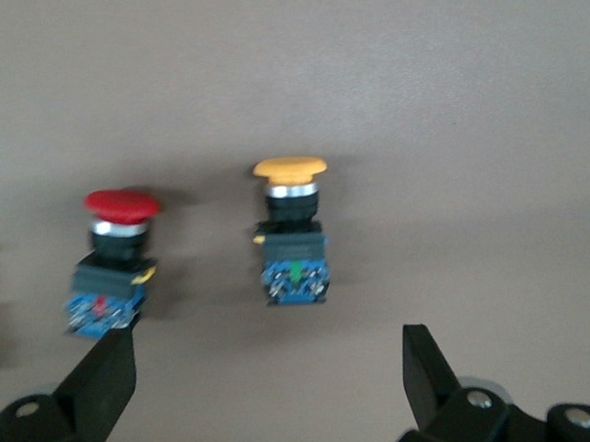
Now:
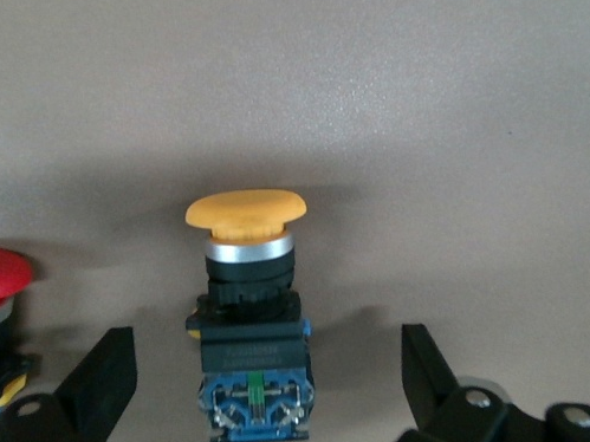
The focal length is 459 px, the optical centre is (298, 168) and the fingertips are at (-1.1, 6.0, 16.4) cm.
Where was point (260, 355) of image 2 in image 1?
[299, 250]
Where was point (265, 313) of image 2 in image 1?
[301, 227]
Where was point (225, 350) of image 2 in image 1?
[278, 248]
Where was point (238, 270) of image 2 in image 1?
[285, 201]
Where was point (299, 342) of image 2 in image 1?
[322, 245]
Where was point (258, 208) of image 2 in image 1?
[297, 166]
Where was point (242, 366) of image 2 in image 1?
[288, 257]
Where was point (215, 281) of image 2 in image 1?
[272, 208]
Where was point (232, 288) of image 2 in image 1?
[282, 212]
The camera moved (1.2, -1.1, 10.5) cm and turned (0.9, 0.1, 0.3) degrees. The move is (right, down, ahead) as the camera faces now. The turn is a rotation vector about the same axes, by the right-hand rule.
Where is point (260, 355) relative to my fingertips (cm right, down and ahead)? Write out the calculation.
Same point in image 1: (299, 250)
Lens distortion: small
Corrected for the turn = (299, 250) rotated by (-0.9, -0.1, -0.3) degrees = (299, 257)
Parallax in y = 257 - 355 = -98 px
Pixels from centre = 257 - 168 = 89 px
Depth = (focal length · move down - pixels from centre · move ahead) / parallax = (459 · (-1.1) - 89 · 10.5) / (-98) = (-504.9 - 934.5) / (-98) = -1439.4 / (-98) = 14.7 cm
Right of the camera = (x - centre x) · depth / focal length = (260 - 298) · 14.7 / 459 = -1.2 cm
Down from the camera = (y - centre y) · depth / focal length = (355 - 168) · 14.7 / 459 = 6.0 cm
From the fingertips = (right, down, depth) - fingertips = (-1.2, 6.0, 14.7) - (-1.1, 6.0, 16.4) = (-0.1, 0.0, -1.7) cm
Would the fingertips close on that exact spot? yes
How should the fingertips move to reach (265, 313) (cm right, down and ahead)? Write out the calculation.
Same point in image 1: (301, 227)
Lens distortion: small
Corrected for the turn = (301, 227) rotated by (-0.9, -0.1, -0.3) degrees = (301, 234)
Parallax in y = 234 - 313 = -79 px
Pixels from centre = 234 - 168 = 66 px
Depth = (focal length · move down - pixels from centre · move ahead) / parallax = (459 · (-1.1) - 66 · 10.5) / (-79) = (-504.9 - 693) / (-79) = -1197.9 / (-79) = 15.2 cm
Right of the camera = (x - centre x) · depth / focal length = (265 - 298) · 15.2 / 459 = -1.1 cm
Down from the camera = (y - centre y) · depth / focal length = (313 - 168) · 15.2 / 459 = 4.8 cm
From the fingertips = (right, down, depth) - fingertips = (-1.1, 4.8, 15.2) - (-1.1, 6.0, 16.4) = (0.0, -1.2, -1.2) cm
Would the fingertips close on that exact spot? maybe
